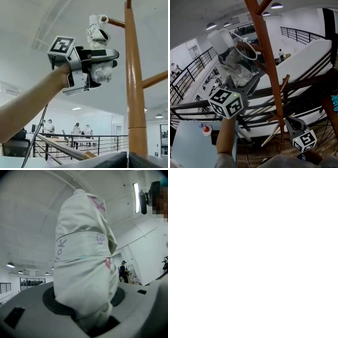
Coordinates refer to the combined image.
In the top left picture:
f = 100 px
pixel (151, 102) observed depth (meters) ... 4.670
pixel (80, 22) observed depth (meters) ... 2.590
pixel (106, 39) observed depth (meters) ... 0.302
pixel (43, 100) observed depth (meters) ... 0.290
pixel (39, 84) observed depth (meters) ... 0.299
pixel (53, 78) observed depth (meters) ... 0.294
